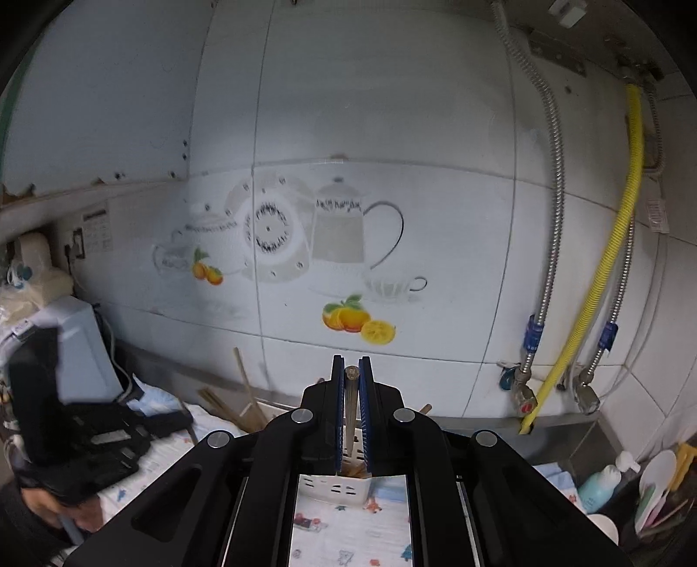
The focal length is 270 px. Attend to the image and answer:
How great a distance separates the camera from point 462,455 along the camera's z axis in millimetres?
65

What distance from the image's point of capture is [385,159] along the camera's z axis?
27.6cm

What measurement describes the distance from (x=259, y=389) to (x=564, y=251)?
0.518m

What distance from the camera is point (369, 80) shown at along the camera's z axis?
0.797ft

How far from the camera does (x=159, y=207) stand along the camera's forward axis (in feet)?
1.164

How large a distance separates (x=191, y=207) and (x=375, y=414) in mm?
399

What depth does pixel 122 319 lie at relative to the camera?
48.3 cm

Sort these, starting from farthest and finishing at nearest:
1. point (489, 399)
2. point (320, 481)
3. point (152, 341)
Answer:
1. point (152, 341)
2. point (489, 399)
3. point (320, 481)

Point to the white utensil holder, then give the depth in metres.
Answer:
[333,483], 0.299 metres

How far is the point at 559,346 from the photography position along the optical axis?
0.299 meters

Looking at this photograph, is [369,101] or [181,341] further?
[181,341]

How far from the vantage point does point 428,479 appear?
51 mm

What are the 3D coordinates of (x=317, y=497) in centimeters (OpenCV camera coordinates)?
(-4.7, 30.9, 32.9)

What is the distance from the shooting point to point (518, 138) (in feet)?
0.756

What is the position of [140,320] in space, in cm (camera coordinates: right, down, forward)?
(-46.0, 5.2, 46.3)

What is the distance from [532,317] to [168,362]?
0.656 m

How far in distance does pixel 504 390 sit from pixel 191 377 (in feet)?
1.808

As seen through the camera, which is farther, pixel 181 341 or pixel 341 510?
pixel 181 341
